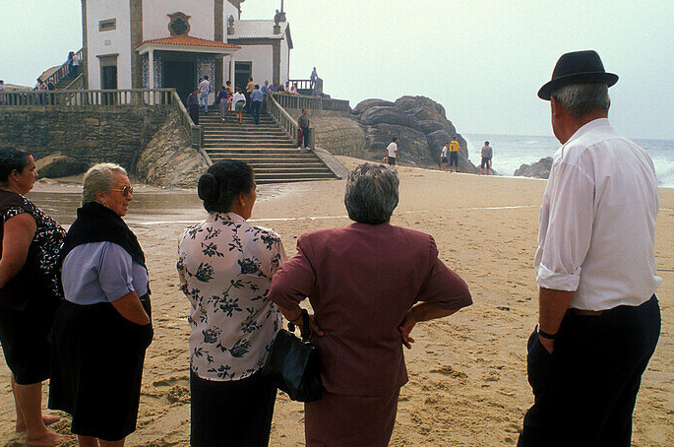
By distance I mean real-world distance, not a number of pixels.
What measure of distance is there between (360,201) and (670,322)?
475cm

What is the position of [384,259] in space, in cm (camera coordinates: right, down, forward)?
(18, 14, 217)

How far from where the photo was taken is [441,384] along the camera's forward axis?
4255 millimetres

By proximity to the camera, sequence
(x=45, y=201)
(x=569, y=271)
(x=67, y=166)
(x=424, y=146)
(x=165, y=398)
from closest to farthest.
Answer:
(x=569, y=271) → (x=165, y=398) → (x=45, y=201) → (x=67, y=166) → (x=424, y=146)

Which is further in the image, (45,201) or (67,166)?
(67,166)

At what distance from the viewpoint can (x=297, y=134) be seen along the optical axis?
2277 cm

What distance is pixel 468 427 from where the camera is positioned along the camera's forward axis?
364cm

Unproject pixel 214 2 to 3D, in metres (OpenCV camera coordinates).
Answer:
(-6.38, -11.43, 29.43)

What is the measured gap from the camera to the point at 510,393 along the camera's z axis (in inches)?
162

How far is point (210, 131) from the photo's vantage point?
71.8 feet

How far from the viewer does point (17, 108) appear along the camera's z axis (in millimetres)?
25284

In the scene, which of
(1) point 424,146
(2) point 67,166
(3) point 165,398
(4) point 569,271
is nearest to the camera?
(4) point 569,271

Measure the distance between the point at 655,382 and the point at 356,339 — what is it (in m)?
3.22

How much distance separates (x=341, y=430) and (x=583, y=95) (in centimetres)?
161

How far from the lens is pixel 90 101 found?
942 inches

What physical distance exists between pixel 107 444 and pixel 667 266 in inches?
305

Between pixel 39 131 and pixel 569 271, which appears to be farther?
pixel 39 131

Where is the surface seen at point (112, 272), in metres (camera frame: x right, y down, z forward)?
(-1.06, 0.23, 2.61)

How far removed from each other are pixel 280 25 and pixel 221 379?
32579mm

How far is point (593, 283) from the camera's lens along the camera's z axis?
6.90 feet

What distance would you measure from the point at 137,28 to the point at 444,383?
27439 mm

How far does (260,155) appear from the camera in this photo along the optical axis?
819 inches

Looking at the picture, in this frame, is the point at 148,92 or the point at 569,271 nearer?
the point at 569,271
